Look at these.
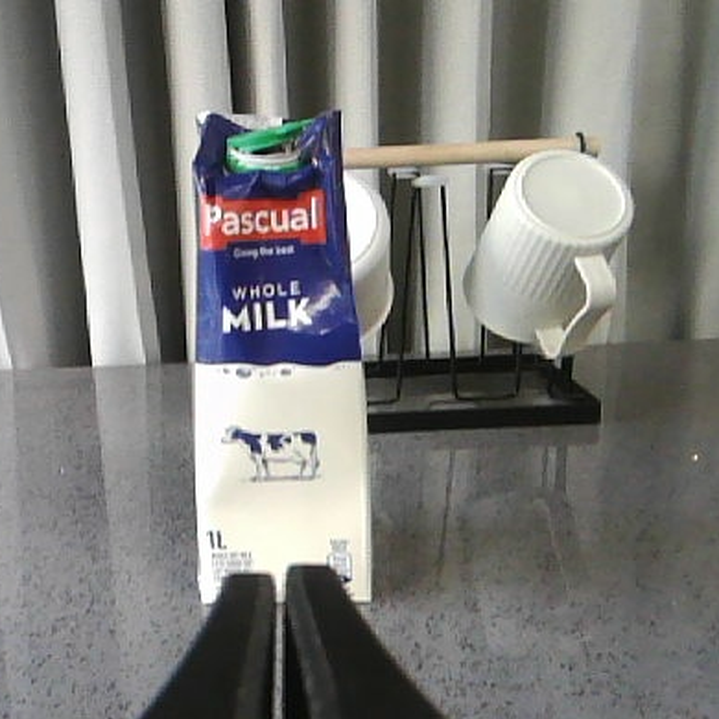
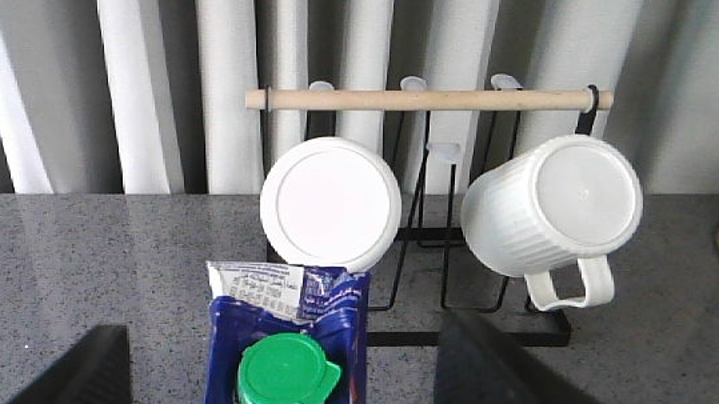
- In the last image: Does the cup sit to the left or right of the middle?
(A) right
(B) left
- A
